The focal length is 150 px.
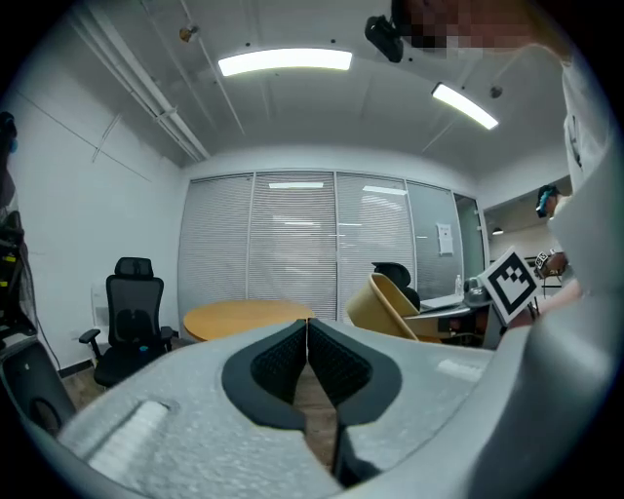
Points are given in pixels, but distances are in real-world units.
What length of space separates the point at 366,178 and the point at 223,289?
7.976ft

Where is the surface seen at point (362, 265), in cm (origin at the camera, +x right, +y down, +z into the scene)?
(63.3, 22.1, 176.3)

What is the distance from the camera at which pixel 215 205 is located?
1794 mm

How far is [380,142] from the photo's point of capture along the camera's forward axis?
1.991 meters

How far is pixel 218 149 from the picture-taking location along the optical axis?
1881mm

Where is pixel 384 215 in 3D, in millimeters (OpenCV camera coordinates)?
(996, -435, 1852)

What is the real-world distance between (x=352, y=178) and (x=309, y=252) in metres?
1.193

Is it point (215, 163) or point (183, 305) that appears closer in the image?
point (183, 305)

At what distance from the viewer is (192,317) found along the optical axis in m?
0.832

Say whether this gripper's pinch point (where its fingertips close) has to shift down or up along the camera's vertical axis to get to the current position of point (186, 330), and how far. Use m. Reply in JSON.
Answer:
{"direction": "down", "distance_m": 0.437}

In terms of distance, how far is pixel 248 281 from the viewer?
1.688 m

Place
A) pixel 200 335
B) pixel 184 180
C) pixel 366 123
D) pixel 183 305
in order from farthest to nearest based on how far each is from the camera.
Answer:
pixel 366 123
pixel 184 180
pixel 183 305
pixel 200 335

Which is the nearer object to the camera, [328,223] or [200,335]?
[200,335]

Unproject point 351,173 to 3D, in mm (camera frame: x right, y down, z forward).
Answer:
(565, -1040, 1899)

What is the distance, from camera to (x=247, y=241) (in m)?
1.746

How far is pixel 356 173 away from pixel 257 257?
5.713 ft

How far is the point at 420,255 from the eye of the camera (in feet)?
5.913

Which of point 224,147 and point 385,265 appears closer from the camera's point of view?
point 385,265

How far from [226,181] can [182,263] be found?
1.325 meters

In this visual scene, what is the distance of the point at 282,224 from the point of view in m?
1.786

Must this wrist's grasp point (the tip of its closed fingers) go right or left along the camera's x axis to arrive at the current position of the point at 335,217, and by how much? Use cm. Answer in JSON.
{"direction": "right", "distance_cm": 30.4}

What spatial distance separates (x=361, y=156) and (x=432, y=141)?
1329 mm

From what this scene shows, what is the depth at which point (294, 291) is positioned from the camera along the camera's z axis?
66.85 inches

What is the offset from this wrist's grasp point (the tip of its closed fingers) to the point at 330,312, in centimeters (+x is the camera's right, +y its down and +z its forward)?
(22.0, 72.9, 157.5)

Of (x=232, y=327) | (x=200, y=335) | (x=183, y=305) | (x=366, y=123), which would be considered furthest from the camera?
(x=366, y=123)

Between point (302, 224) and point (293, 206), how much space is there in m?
0.271

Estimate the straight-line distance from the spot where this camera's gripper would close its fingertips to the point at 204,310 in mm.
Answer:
1358
